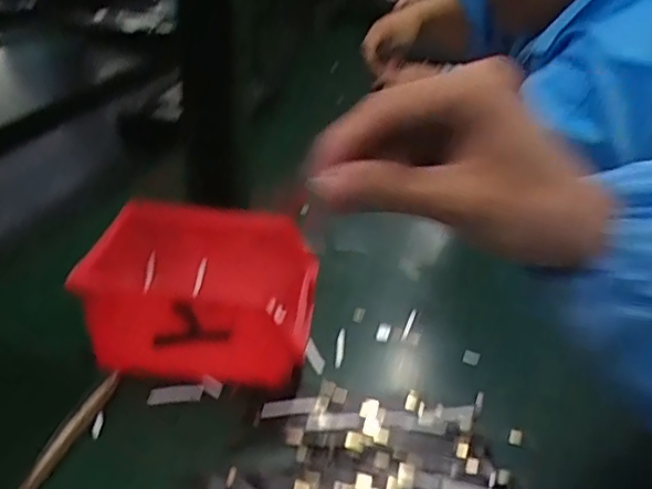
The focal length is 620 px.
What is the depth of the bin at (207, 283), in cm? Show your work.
Opposite edges: (64, 286), (315, 286)
Real size ≈ 16.7 cm
Size in the image = 315 - 64 = 251 px
Distance = focal length * real size / size in the image = 620 * 16.7 / 251 = 41.3 cm
